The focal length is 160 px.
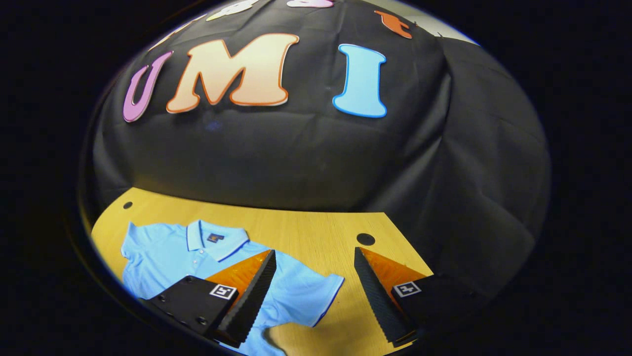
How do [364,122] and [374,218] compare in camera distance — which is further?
[374,218]

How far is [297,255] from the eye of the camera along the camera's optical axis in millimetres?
319

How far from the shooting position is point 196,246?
0.250 m

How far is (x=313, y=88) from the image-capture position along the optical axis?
0.348 metres

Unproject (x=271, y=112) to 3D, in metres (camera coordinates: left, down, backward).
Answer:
(0.113, -0.197, -0.352)

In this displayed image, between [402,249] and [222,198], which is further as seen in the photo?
[222,198]

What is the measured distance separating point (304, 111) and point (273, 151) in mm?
145

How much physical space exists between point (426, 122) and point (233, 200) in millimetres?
768

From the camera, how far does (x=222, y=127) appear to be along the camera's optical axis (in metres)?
0.336

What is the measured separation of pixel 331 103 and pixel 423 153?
0.437 m

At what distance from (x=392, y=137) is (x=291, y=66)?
39.7 centimetres

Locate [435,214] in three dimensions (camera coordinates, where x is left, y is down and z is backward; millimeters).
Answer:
(-569, 178, -580)

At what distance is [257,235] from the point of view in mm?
355

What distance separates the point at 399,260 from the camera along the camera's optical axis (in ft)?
1.043

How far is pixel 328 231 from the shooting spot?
41.3cm

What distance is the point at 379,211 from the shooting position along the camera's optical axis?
23.22 inches

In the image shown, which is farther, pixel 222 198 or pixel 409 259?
pixel 222 198

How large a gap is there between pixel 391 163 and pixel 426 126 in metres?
0.244

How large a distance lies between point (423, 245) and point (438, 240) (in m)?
0.099

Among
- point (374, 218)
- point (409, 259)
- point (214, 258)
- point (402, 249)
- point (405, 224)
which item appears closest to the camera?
point (214, 258)

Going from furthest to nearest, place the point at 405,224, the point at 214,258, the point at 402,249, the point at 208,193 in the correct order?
the point at 405,224 → the point at 208,193 → the point at 402,249 → the point at 214,258

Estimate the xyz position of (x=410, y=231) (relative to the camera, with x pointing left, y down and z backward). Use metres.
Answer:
(-0.504, 0.299, -0.701)

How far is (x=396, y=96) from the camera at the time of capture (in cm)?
39.9
